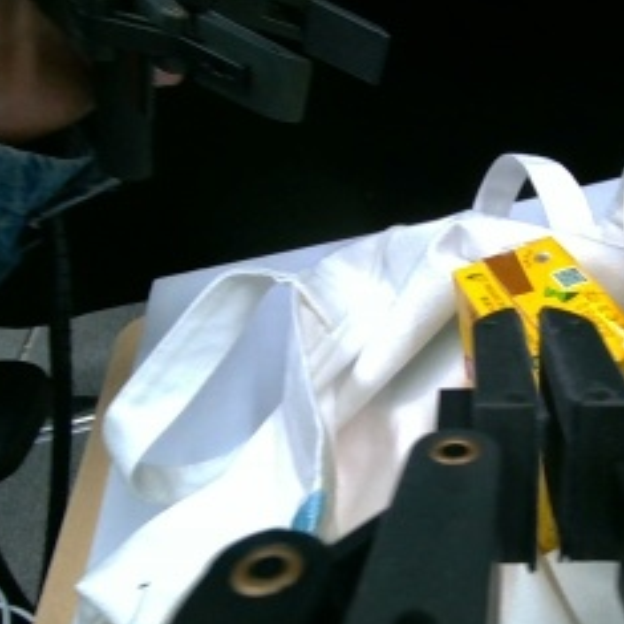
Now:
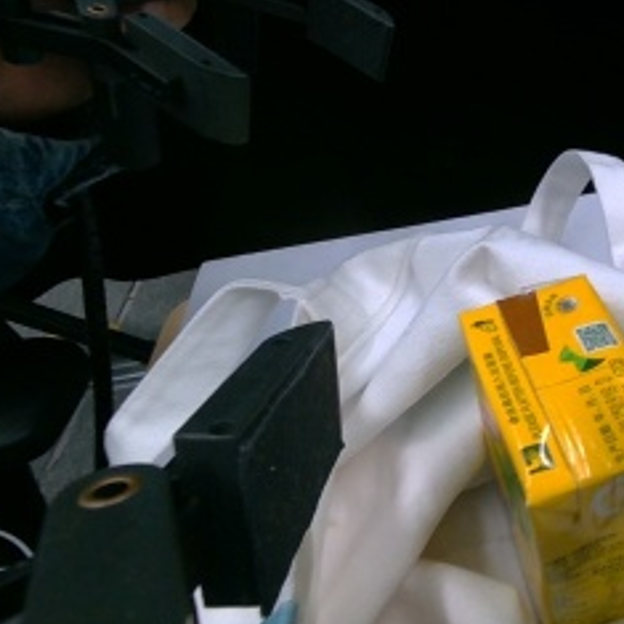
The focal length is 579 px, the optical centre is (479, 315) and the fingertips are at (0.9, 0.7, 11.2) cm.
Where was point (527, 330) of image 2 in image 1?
[513, 278]
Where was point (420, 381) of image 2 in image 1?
[409, 343]
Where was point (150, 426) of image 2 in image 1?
[150, 409]
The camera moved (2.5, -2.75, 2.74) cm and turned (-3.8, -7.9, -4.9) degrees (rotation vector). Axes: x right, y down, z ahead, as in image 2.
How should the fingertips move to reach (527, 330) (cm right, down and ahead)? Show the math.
Same point in image 1: (513, 278)
Lens distortion: small
With the camera's turn undone = (513, 278) rotated by (3.8, 7.9, 4.9) degrees = (600, 245)
Parallax in y = 245 − 330 = -85 px
Pixels from centre = 245 − 315 = -70 px
Depth = (focal length × move down − pixels from centre × move ahead) / parallax = (579 × (-2.75) − (-70) × 2.74) / (-85) = (-1592.25 − (-191.8)) / (-85) = -1400.45 / (-85) = 16.5 cm
Right of the camera = (x − centre x) × depth / focal length = (527 − 479) × 16.5 / 579 = 1.4 cm
Down from the camera = (y − centre y) × depth / focal length = (330 − 315) × 16.5 / 579 = 0.4 cm
From the fingertips = (right, down, depth) − fingertips = (1.4, 0.4, 16.5) − (0.9, 0.7, 11.2) = (0.5, -0.3, 5.3) cm
If I closed now, would that point be between the fingertips? no
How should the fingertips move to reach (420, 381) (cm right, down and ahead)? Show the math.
Same point in image 1: (409, 343)
Lens distortion: small
With the camera's turn undone = (409, 343) rotated by (3.8, 7.9, 4.9) degrees = (489, 302)
Parallax in y = 302 − 381 = -79 px
Pixels from centre = 302 − 315 = -13 px
Depth = (focal length × move down − pixels from centre × move ahead) / parallax = (579 × (-2.75) − (-13) × 2.74) / (-79) = (-1592.25 − (-35.62)) / (-79) = -1556.63 / (-79) = 19.7 cm
Right of the camera = (x − centre x) × depth / focal length = (420 − 479) × 19.7 / 579 = -2.0 cm
Down from the camera = (y − centre y) × depth / focal length = (381 − 315) × 19.7 / 579 = 2.2 cm
From the fingertips = (right, down, depth) − fingertips = (-2.0, 2.2, 19.7) − (0.9, 0.7, 11.2) = (-2.9, 1.5, 8.5) cm
If I closed now, would that point be between the fingertips? no
